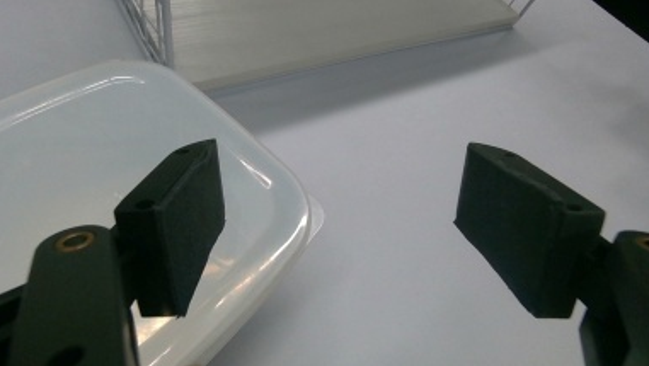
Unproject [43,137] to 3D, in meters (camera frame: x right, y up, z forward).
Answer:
(-0.156, 0.025, 0.200)

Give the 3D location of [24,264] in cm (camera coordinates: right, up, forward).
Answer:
(-13.5, -3.7, 16.3)

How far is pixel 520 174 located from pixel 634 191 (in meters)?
0.337

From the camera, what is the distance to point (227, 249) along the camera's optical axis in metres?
0.191

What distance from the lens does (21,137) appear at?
196 millimetres

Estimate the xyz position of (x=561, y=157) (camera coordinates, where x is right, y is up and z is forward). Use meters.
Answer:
(0.207, 0.022, 0.325)

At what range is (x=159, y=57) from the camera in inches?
9.50

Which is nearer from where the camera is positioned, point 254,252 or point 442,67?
point 254,252

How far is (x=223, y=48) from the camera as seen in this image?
0.846 feet

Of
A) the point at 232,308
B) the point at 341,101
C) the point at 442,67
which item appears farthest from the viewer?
the point at 442,67

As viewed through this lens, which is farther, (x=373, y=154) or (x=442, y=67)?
(x=442, y=67)

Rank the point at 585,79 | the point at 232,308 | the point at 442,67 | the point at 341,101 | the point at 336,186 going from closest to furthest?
1. the point at 232,308
2. the point at 336,186
3. the point at 341,101
4. the point at 442,67
5. the point at 585,79

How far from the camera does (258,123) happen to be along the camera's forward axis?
24.7cm

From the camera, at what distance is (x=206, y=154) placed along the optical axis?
95 millimetres

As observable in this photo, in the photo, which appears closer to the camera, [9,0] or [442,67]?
[9,0]

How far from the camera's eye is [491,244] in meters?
0.093

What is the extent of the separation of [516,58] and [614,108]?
0.118m

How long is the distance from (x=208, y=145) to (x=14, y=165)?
0.157m

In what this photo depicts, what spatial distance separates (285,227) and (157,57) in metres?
0.147

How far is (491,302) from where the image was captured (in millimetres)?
226

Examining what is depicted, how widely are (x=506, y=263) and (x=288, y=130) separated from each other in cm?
18.5

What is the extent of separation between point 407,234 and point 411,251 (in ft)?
0.037

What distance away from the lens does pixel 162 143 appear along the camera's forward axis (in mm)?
208
